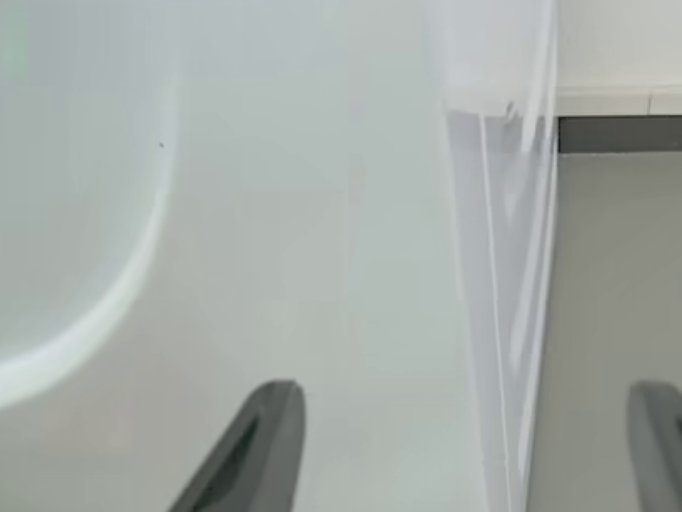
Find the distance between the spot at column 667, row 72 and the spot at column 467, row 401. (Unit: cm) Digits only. 64.4
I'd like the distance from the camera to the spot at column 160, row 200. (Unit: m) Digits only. 0.274
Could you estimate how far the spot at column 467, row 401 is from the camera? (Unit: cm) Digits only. 30.2
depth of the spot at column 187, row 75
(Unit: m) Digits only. 0.240
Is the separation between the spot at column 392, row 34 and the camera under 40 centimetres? Yes
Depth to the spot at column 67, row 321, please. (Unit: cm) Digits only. 35.1
